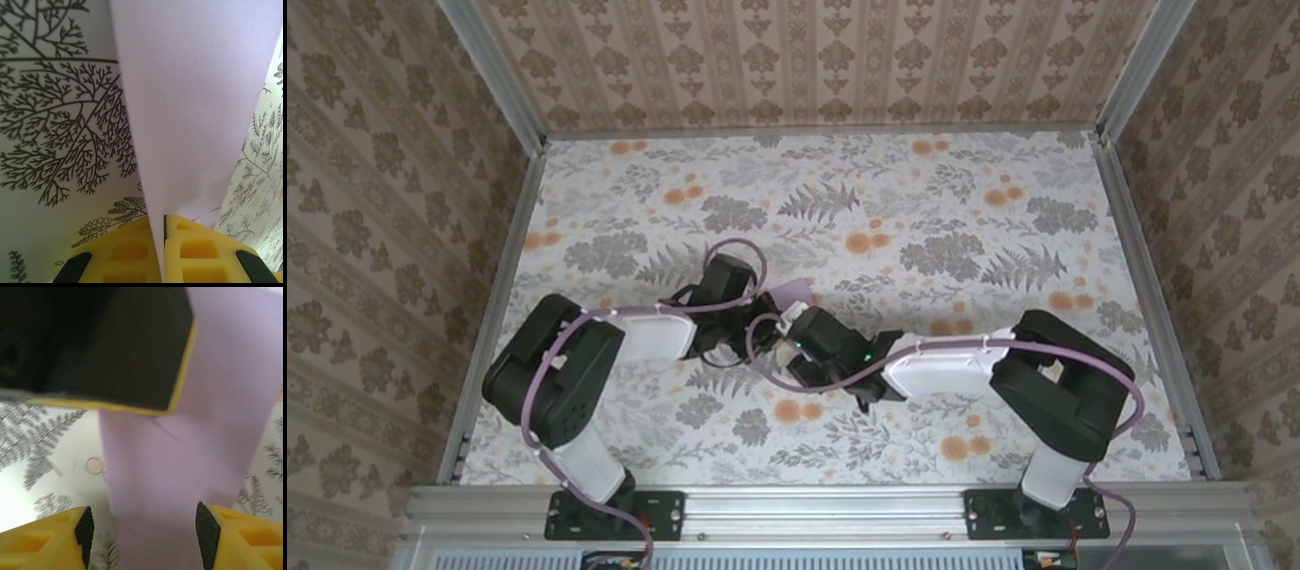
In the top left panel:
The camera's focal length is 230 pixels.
is the point at (202, 267) closer than 8cm to the camera
yes
The point at (115, 101) is how far from the folded lilac paper sheet at (198, 100) in centimeters?
4.1cm
The folded lilac paper sheet at (198, 100) and the point at (33, 174): which one is nearer to the camera?
the point at (33, 174)
